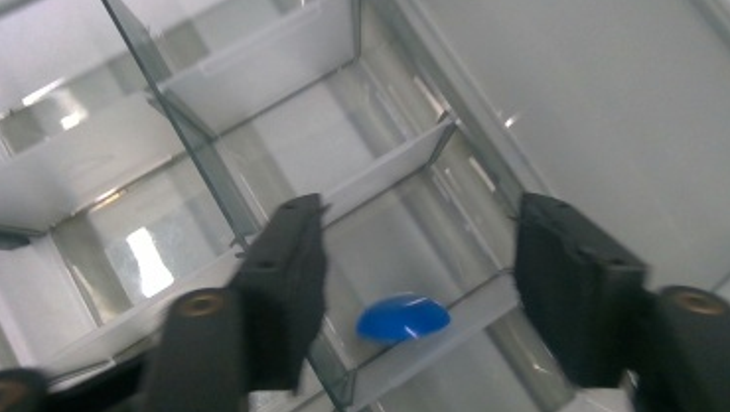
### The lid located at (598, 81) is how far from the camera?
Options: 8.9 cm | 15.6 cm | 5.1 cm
15.6 cm

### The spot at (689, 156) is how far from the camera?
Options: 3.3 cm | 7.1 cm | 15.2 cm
15.2 cm

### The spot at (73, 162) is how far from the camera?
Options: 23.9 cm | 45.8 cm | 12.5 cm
12.5 cm

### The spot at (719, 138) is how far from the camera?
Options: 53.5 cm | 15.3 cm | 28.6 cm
15.3 cm

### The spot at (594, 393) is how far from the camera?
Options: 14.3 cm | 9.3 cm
14.3 cm

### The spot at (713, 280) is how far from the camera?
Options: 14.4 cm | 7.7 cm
14.4 cm

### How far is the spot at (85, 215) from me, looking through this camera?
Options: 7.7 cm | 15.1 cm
15.1 cm

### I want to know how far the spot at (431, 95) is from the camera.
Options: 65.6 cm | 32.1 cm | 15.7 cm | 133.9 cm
15.7 cm

